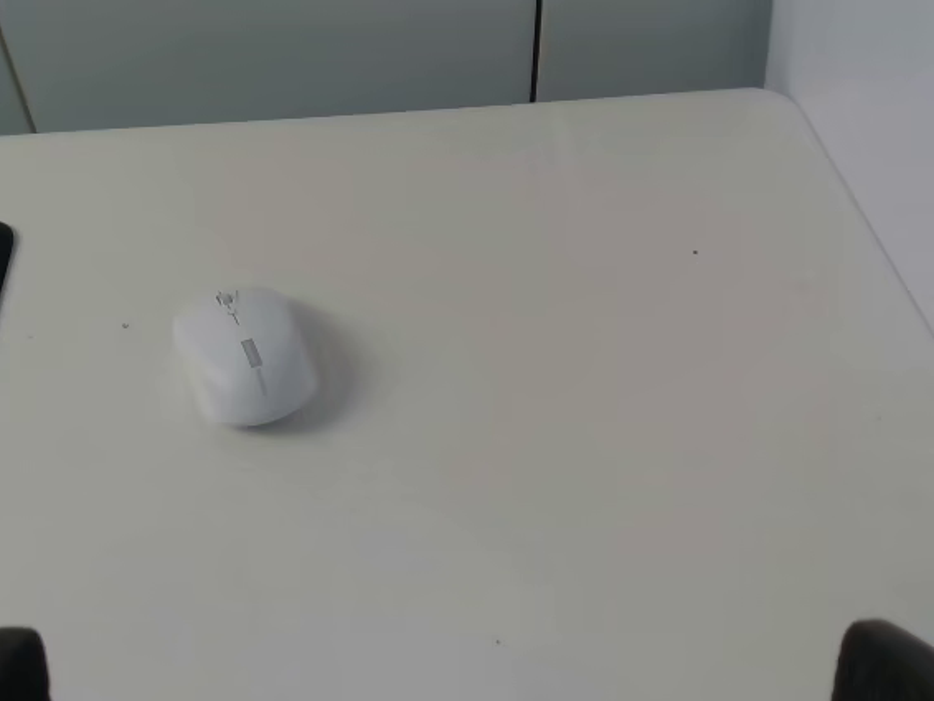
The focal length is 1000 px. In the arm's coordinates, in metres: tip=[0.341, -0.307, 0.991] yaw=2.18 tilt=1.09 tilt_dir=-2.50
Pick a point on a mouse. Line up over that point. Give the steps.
Mouse: pixel (245, 353)
Spot straight below the gripper: below the picture
Gap right in the picture ≈ -0.081 m
Gap up in the picture ≈ 0.263 m
Picture right, in the arm's axes = (cos(yaw), sin(yaw)) = (cos(2.18), sin(2.18)) = (-0.572, 0.820)
Picture up, in the arm's axes = (-sin(yaw), cos(yaw)) = (-0.820, -0.572)
Move = gap right · picture right + gap up · picture up = -0.081 · (-0.572, 0.820) + 0.263 · (-0.820, -0.572) = (-0.169, -0.217) m
Goal = tip + move = (0.341, -0.307) + (-0.169, -0.217) = (0.172, -0.524) m
Length of the move = √((-0.169)² + (-0.217)²) = 0.275 m
Lined up before the move (within 0.02 m)? 0.275 ≥ 0.02, so no
